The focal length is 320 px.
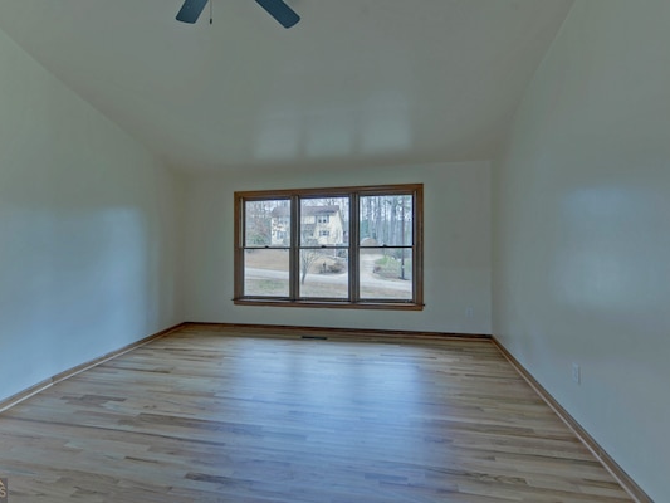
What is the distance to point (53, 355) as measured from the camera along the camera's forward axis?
2855 mm

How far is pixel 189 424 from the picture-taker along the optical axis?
2159 millimetres

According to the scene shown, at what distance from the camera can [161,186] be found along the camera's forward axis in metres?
4.36

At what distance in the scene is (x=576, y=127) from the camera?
79.5 inches

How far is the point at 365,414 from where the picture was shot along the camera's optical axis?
90.0 inches

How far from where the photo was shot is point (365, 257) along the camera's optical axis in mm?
4528

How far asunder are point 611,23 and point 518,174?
1.48 metres

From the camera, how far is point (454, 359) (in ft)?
11.2

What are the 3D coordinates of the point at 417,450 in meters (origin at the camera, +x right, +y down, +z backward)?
(0.49, 1.18, -1.88)

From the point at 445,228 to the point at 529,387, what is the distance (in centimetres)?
213

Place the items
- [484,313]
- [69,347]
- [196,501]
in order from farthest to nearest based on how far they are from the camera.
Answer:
[484,313] → [69,347] → [196,501]

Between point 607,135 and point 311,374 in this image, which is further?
point 311,374

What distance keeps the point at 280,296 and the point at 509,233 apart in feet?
10.3

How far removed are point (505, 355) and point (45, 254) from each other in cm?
460

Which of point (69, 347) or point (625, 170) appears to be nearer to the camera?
point (625, 170)

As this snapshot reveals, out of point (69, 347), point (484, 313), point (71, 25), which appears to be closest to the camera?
point (71, 25)

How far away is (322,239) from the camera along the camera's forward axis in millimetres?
4648

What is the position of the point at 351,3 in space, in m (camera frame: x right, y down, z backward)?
(0.11, -1.64, -2.09)

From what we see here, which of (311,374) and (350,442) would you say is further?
(311,374)

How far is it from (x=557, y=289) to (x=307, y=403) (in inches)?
80.2

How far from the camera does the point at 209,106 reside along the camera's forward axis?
10.3 feet

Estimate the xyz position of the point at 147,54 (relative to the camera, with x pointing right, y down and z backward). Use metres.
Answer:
(-1.52, -1.60, -2.57)

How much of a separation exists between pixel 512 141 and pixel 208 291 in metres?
4.46
